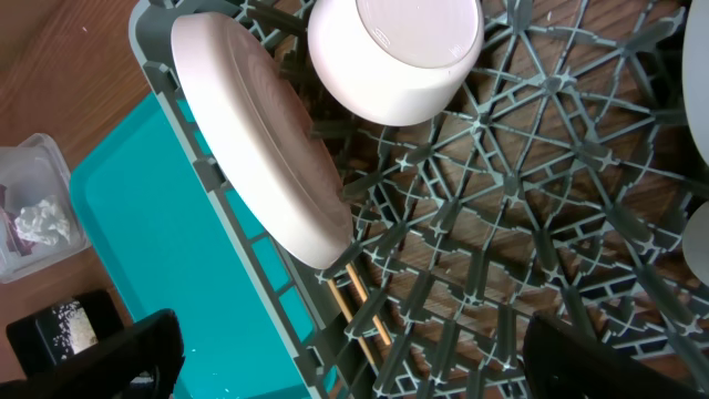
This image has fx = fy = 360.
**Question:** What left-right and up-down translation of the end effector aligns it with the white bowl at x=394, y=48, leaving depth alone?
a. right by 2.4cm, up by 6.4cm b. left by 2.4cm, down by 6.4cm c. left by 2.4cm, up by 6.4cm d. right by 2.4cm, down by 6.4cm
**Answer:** a

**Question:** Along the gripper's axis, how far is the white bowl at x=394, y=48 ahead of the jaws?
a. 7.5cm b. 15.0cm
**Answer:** b

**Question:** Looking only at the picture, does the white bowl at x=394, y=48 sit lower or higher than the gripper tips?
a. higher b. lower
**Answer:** a

